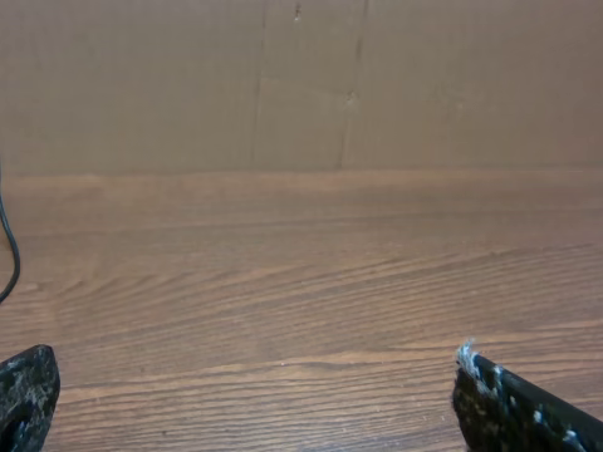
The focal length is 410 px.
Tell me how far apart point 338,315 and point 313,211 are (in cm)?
19.9

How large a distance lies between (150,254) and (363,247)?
0.776 feet

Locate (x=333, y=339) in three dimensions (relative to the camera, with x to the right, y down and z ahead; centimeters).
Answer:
(2.6, 9.4, 34.3)

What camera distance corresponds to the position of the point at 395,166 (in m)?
0.718

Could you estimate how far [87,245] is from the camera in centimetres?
41.2

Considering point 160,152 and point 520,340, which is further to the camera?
point 160,152

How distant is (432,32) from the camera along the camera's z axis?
0.626 m

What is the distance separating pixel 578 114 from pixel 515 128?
12.9 cm

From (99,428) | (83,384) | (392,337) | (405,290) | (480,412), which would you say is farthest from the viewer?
(405,290)

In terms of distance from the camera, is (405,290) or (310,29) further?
(310,29)

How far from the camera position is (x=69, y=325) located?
1.027 feet

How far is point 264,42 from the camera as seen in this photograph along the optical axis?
1.829ft

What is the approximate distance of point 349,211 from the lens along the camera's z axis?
0.553 metres

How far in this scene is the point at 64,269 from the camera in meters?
0.373

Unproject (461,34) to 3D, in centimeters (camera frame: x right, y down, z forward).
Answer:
(24.1, -29.1, 64.1)

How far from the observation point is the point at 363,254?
465mm

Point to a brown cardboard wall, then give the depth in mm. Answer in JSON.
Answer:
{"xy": [298, 75], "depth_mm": 594}

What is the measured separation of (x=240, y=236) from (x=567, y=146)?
0.687 m
